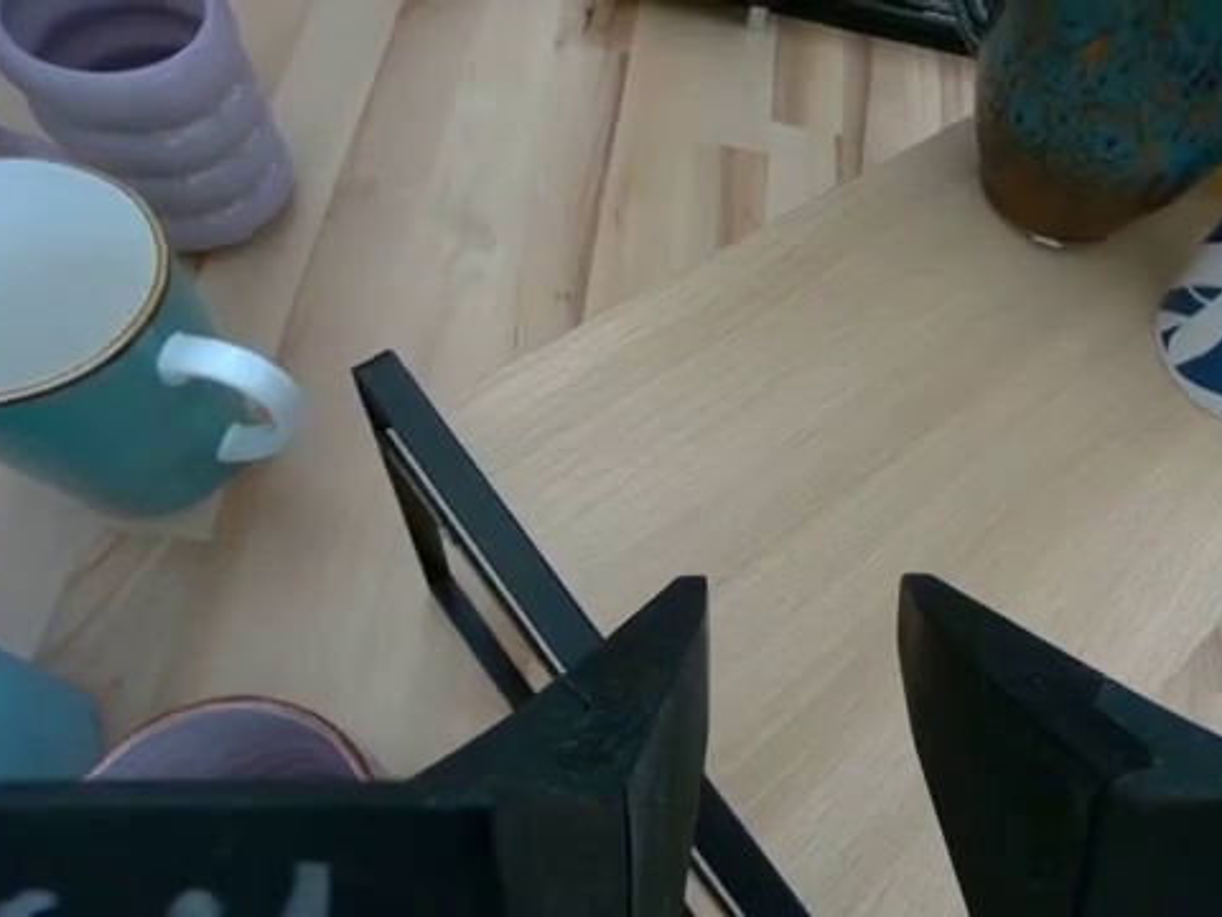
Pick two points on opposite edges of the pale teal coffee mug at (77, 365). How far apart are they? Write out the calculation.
Physical span ≈ 9.9 cm
Opposite edges: (24, 472), (151, 217)
Apparent span = √((151 - 24)² + (472 - 217)²) = 285 px
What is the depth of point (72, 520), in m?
0.340
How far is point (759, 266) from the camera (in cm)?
28.4
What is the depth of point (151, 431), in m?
0.293
